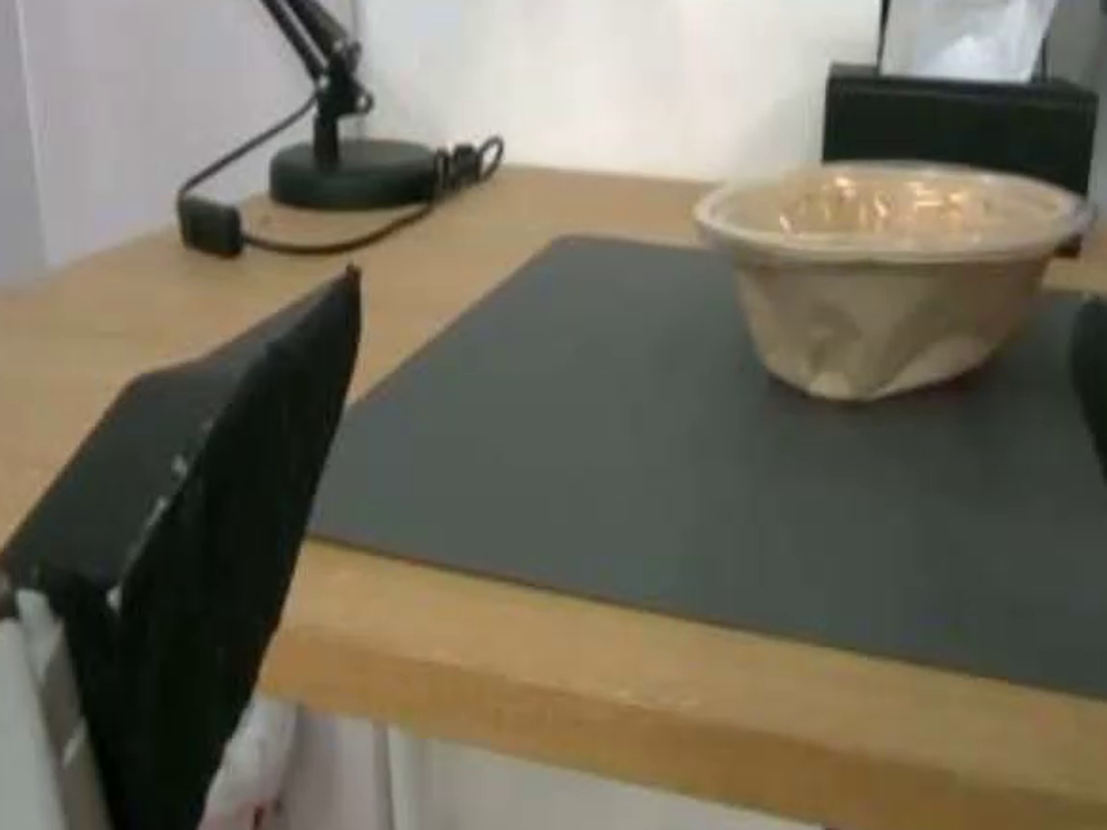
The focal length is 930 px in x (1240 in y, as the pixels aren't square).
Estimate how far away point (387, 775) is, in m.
1.143
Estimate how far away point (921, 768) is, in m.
0.252
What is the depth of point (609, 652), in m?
0.289
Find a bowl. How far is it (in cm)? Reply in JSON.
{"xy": [891, 271], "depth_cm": 40.0}
